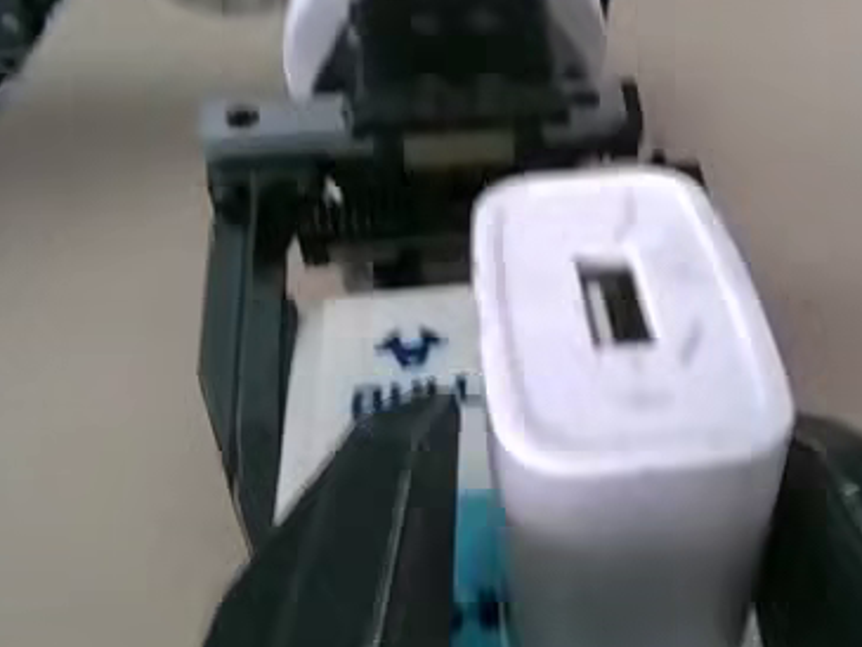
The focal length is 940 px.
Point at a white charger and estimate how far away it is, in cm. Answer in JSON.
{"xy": [643, 414], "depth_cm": 7.6}
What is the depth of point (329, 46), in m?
0.188
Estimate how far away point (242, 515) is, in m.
0.131
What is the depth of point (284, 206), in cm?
16.6
